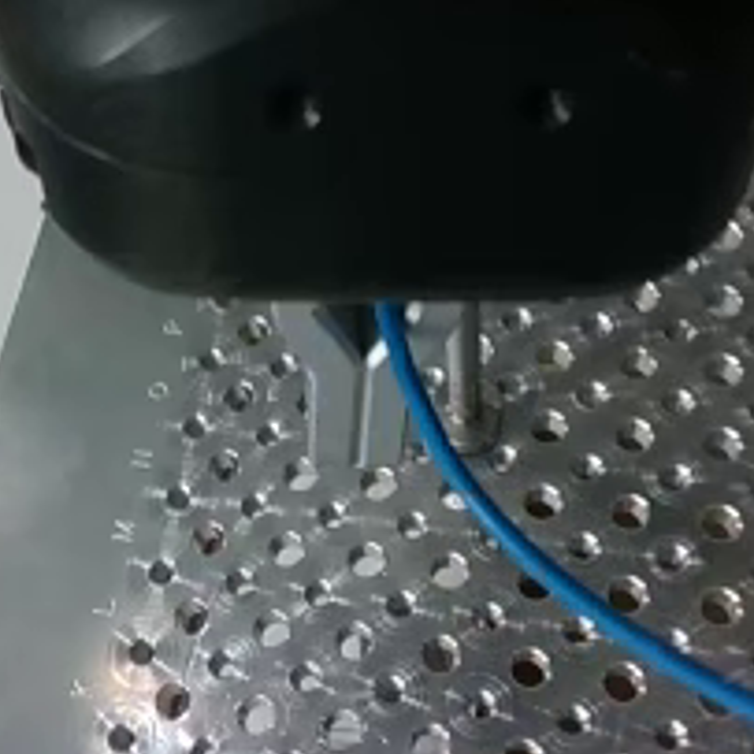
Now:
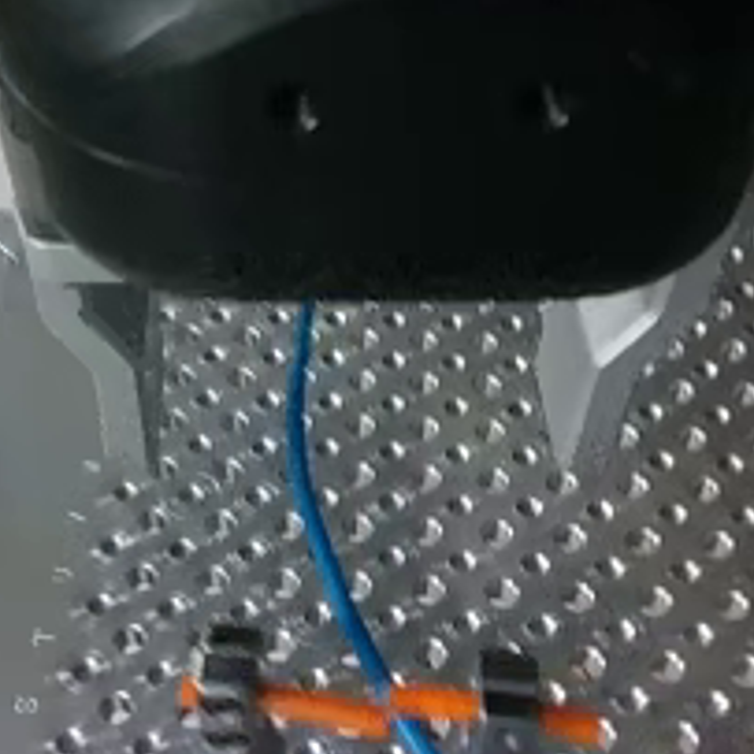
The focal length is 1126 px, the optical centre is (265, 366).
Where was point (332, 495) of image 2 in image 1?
out of view
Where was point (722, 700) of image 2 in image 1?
out of view
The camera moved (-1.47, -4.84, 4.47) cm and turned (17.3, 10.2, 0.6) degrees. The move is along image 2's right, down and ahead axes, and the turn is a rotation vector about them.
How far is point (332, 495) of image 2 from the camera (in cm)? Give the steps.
In image 1: out of view, so can't triangulate
Depth by eye ≈ 33.6 cm
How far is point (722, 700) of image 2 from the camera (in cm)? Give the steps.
In image 1: out of view, so can't triangulate
Depth by eye ≈ 28.4 cm
